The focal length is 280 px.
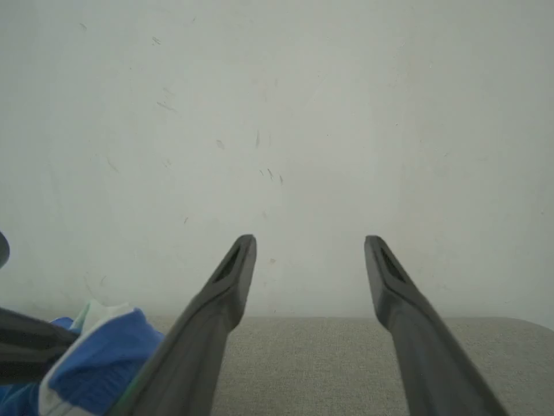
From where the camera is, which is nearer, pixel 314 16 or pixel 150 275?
pixel 314 16

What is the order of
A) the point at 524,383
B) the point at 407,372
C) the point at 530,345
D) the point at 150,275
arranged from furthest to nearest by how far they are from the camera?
the point at 150,275 > the point at 530,345 > the point at 524,383 > the point at 407,372

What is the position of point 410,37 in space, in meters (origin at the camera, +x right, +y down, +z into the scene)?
(0.188, -0.241, 0.395)

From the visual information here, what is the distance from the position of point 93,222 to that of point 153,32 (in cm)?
34.8

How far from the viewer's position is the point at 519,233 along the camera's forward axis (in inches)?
16.31

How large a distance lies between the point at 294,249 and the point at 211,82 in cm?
29.9

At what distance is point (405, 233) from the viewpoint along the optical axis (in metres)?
0.456

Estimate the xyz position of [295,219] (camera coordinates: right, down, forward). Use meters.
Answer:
(0.031, 0.019, 0.492)

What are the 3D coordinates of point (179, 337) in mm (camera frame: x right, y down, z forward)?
(-24, 31, 70)

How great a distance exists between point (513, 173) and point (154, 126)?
1.900 feet

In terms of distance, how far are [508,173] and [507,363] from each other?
0.279 metres

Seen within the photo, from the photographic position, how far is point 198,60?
0.465 metres

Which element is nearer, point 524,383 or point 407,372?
point 407,372

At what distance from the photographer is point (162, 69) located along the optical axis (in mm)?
479

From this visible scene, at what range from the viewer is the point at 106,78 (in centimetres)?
50.1

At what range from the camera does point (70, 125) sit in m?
0.533

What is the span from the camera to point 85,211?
1.870 ft

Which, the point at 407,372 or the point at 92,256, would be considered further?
the point at 92,256

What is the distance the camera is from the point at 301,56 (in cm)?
43.3

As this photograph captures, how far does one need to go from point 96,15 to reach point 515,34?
0.617m

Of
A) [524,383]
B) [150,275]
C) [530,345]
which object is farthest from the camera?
[150,275]

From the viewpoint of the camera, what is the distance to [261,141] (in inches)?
18.68

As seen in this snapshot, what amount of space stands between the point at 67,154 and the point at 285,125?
0.393 meters
